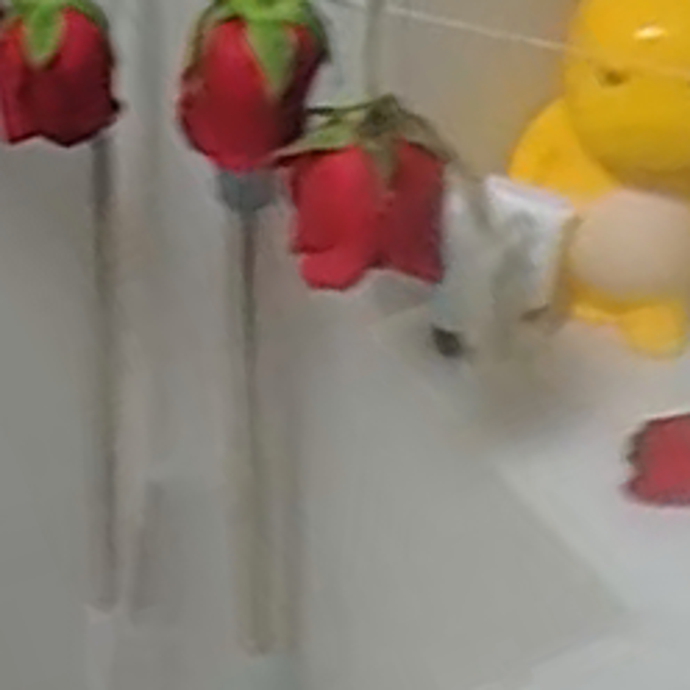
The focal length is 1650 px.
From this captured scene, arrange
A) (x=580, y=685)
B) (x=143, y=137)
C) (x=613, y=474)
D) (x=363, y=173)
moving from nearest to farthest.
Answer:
1. (x=580, y=685)
2. (x=363, y=173)
3. (x=613, y=474)
4. (x=143, y=137)

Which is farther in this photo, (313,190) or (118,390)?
(118,390)

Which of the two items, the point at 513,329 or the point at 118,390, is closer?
the point at 513,329

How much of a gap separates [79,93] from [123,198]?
1.364ft

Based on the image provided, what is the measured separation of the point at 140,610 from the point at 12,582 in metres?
0.096

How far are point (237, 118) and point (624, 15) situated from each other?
21.4 cm

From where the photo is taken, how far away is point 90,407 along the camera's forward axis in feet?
3.347

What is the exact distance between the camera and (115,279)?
0.952 m

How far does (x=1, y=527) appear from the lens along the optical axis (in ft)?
3.535

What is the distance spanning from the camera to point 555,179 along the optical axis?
2.233 ft

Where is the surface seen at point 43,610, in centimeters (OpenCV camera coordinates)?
(-20.1, 17.7, 110.3)

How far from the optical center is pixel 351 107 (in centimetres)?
48.3

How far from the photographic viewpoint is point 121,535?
105.1 cm

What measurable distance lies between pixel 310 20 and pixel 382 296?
24.7cm

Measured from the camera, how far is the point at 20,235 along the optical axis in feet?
3.106

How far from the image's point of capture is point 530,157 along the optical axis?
0.681 m

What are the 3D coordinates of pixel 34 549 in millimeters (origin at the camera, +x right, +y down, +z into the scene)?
(-204, 134, 1082)

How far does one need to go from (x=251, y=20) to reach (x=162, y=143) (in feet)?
1.322

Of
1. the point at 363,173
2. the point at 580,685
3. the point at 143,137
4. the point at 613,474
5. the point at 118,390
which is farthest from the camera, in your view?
the point at 118,390

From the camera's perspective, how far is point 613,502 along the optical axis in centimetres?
63.9

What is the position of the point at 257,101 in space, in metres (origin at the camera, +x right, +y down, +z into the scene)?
(-0.025, -0.069, 0.463)

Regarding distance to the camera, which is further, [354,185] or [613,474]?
[613,474]

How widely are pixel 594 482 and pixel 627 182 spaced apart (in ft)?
0.392
